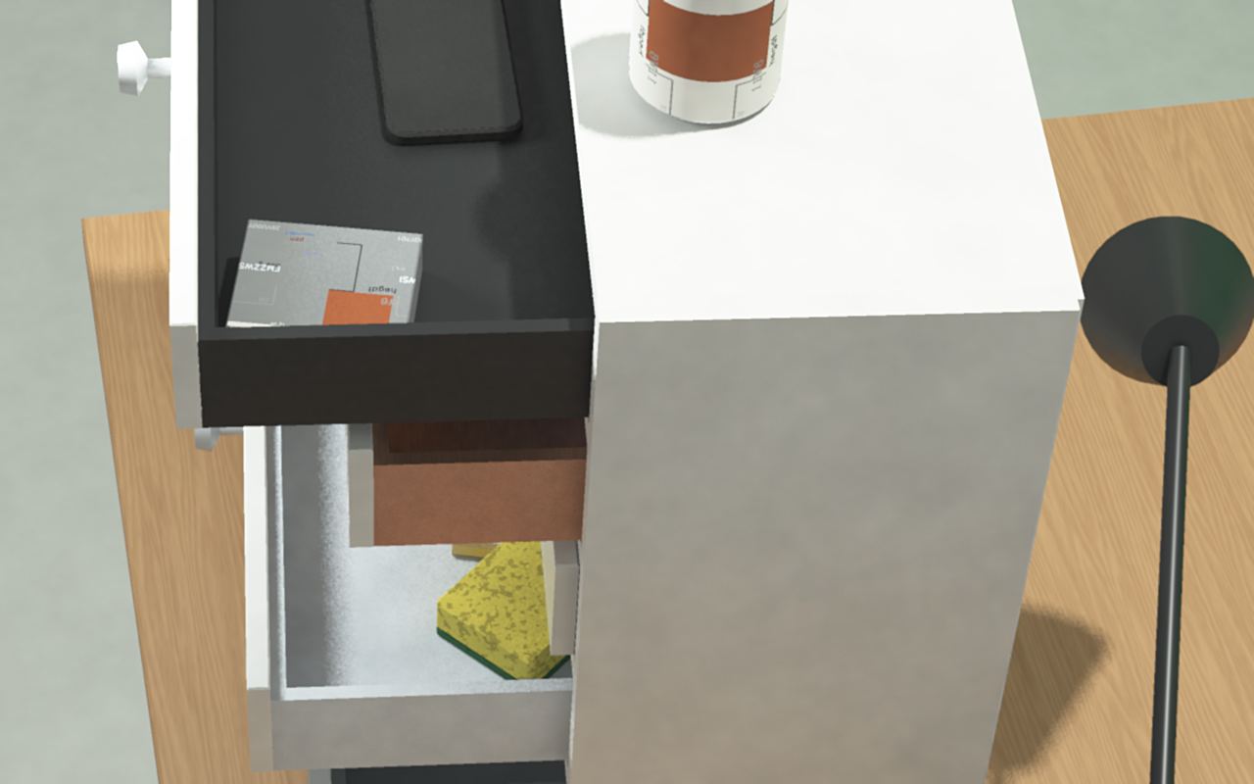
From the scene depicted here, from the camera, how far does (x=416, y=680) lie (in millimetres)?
1884

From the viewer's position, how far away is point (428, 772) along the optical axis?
1953mm

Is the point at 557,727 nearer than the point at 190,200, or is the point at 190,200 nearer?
the point at 190,200

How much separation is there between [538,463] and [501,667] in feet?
0.762

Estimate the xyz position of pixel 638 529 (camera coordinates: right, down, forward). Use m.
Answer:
(0.005, 0.067, 1.686)

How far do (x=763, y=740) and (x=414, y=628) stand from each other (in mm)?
215

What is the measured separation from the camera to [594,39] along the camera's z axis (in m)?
1.713

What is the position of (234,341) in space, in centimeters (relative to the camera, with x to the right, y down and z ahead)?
(-18.1, -2.3, 160.3)

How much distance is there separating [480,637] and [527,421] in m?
0.158

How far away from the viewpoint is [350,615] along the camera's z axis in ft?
6.276

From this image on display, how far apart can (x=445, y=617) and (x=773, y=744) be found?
0.651 feet

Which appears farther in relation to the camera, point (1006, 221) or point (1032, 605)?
point (1032, 605)

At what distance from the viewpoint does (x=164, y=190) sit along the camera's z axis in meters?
3.639

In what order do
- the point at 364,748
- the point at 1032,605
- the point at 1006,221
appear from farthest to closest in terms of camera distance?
the point at 1032,605, the point at 364,748, the point at 1006,221

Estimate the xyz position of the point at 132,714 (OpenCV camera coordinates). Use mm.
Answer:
(-450, 294, 3165)

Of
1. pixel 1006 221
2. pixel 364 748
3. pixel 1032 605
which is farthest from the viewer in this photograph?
pixel 1032 605

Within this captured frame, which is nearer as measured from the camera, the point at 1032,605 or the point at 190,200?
the point at 190,200

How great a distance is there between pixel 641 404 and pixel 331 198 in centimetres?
22.8

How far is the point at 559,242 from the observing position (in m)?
1.738

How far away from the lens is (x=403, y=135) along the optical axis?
1.776 m

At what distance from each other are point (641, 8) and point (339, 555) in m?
0.437

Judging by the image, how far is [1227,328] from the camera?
1806mm

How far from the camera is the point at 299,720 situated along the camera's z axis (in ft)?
5.946
